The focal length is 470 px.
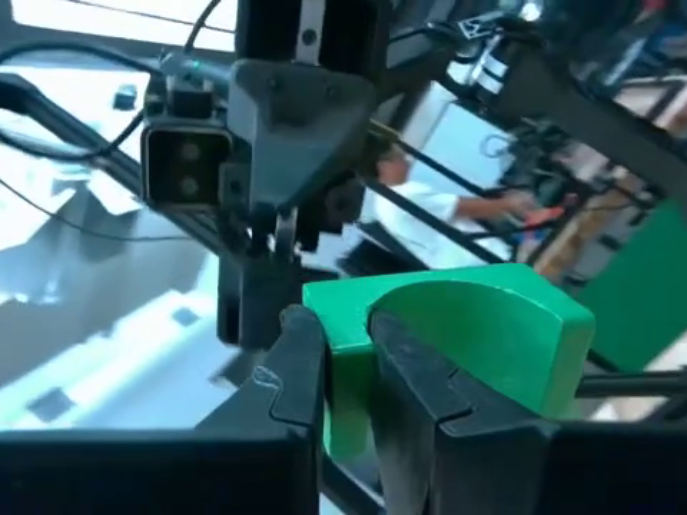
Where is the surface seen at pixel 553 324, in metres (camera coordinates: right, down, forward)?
(0.047, 0.015, 0.109)

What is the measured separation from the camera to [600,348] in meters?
1.485

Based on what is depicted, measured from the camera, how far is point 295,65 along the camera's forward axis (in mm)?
187

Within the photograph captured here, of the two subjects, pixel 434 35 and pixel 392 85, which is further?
pixel 434 35

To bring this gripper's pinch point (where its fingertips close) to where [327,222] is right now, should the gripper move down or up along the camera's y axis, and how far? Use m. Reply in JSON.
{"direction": "up", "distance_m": 0.036}

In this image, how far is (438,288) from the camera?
11.8cm

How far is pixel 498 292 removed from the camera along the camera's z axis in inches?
4.56

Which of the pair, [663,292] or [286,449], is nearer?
[286,449]

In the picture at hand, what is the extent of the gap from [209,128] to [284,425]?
0.203 metres

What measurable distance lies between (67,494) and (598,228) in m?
1.762

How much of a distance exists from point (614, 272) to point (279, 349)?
156.2cm

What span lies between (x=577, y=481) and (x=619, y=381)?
1.892 feet

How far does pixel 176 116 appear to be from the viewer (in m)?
0.235

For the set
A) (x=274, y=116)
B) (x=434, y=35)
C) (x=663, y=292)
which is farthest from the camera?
(x=663, y=292)

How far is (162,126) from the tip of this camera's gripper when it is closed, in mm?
169

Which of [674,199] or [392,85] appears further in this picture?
[674,199]

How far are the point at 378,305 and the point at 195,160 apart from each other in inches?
6.33

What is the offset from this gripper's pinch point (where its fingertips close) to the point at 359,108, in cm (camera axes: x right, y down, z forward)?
(0.4, -7.9, 8.2)

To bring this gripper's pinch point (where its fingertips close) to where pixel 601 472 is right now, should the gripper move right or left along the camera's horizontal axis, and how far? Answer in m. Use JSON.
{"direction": "right", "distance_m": 0.018}

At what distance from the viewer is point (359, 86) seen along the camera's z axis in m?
0.190

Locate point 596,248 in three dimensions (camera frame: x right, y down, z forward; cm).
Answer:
(80.1, -3.0, 154.5)

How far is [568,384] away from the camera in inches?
4.49

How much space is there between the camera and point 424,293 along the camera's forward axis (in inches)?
4.63

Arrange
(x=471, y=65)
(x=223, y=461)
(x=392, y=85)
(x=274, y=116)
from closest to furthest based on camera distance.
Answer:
(x=223, y=461) → (x=274, y=116) → (x=392, y=85) → (x=471, y=65)

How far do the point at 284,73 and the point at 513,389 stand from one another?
0.141 meters

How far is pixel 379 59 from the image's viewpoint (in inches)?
8.04

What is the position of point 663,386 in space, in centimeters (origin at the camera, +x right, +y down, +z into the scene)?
(33.4, 13.6, 51.3)
